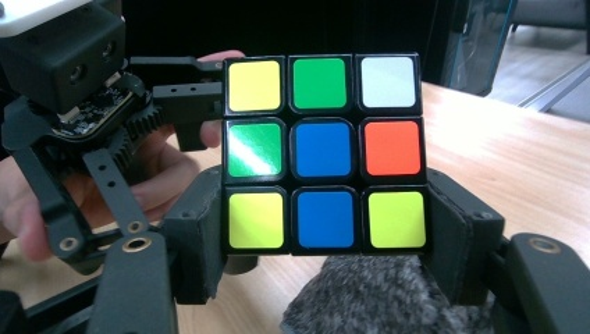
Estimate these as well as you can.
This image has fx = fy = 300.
How far does the surface at [163, 203] lie from the point of view of this shot?
About 19.6 centimetres
How far does the surface at [451, 153] lie from the point of view of this shot?
About 34.4 centimetres
How far does the surface at [71, 241] lie from the point of view of this shot?
About 11.0 centimetres
How far does the surface at [84, 262] lie from the point of view of this shot?
About 11.3 centimetres
How far does the surface at [21, 130] lie from the point of view of this shot?
About 12.5 centimetres
